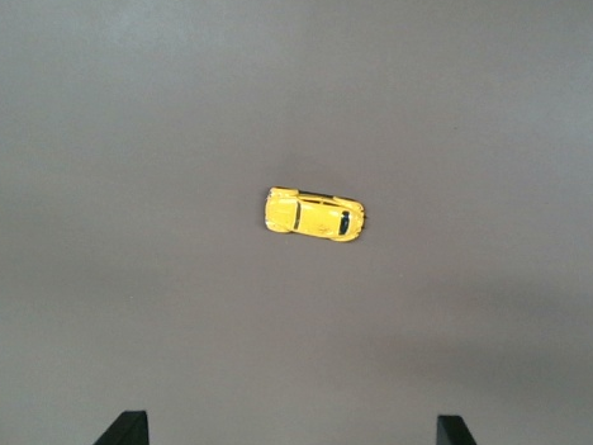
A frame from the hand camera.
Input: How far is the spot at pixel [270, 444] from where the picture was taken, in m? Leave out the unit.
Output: 0.61
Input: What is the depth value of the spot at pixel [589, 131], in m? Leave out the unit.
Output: 0.49
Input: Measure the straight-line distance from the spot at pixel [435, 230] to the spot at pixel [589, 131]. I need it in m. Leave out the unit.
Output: 0.19
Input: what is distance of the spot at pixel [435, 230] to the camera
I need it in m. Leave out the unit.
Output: 0.53
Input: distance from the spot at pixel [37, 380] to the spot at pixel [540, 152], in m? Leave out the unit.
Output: 0.66
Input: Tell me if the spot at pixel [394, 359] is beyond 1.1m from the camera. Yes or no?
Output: No
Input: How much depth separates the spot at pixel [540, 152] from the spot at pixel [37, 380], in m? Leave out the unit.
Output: 0.12
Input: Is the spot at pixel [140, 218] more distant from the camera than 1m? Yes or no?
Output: No
